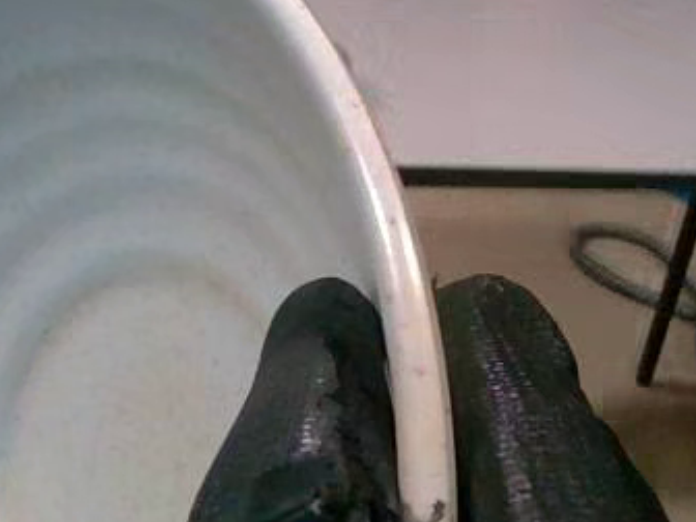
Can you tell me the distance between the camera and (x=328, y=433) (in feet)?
0.204

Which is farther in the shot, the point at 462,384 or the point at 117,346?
the point at 117,346

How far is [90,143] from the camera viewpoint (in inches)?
5.11

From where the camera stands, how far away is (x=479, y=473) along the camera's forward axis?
6.4 centimetres

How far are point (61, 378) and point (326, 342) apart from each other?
0.082m

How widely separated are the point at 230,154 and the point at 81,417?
0.172 ft

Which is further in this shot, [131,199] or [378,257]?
[131,199]

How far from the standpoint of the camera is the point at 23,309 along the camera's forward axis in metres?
0.141

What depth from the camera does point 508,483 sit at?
62 mm

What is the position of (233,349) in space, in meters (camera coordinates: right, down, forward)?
(-0.016, 0.013, 0.120)

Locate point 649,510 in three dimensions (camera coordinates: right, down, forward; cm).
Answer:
(2.2, 1.9, 6.3)

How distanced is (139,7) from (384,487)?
0.242ft

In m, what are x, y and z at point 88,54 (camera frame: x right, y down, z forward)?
(-0.038, -0.030, 0.121)

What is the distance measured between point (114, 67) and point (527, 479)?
0.283ft

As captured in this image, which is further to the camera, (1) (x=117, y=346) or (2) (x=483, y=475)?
(1) (x=117, y=346)

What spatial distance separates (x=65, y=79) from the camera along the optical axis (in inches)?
4.97

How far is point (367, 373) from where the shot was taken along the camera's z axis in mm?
69

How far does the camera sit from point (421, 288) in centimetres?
7.0

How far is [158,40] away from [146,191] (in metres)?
0.026

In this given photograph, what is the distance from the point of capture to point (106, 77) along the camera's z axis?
12.2 cm
